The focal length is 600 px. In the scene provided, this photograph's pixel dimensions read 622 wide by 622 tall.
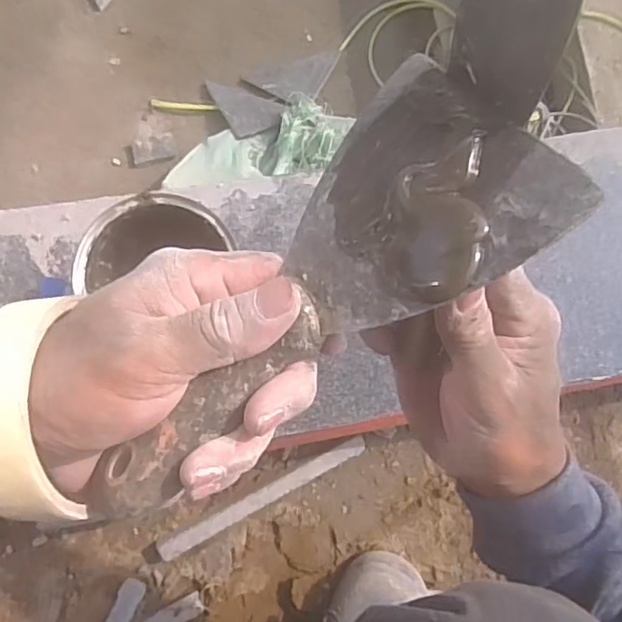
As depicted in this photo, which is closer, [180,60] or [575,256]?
[575,256]

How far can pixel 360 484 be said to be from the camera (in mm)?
624

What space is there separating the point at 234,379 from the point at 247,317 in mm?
25

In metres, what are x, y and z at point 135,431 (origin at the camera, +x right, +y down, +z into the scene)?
(-0.059, 0.040, 0.200)

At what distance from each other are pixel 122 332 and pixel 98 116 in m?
1.591

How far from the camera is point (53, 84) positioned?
5.309ft

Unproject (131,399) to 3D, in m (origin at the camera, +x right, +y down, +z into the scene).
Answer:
(-0.058, 0.029, 0.193)

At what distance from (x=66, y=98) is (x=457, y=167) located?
1.670 metres

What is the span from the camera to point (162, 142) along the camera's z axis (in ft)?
5.177

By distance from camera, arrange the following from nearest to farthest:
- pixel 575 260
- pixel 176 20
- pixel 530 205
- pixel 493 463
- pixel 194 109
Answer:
pixel 530 205 → pixel 493 463 → pixel 575 260 → pixel 194 109 → pixel 176 20

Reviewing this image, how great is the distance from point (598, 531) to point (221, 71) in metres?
1.617

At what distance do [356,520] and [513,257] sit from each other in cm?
50.4

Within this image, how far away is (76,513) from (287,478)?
1.323ft

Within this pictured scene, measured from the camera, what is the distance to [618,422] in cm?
66.2

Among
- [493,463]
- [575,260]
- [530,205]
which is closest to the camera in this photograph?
[530,205]

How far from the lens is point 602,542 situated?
0.938ft

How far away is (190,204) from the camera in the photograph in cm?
37.4

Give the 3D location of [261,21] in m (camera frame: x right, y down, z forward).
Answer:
(-0.146, -0.866, 1.779)

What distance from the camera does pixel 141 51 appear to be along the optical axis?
5.323ft

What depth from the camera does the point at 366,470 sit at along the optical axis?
623 mm

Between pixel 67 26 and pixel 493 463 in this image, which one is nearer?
pixel 493 463

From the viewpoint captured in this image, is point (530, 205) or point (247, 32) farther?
point (247, 32)

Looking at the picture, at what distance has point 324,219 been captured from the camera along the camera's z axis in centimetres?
22.3
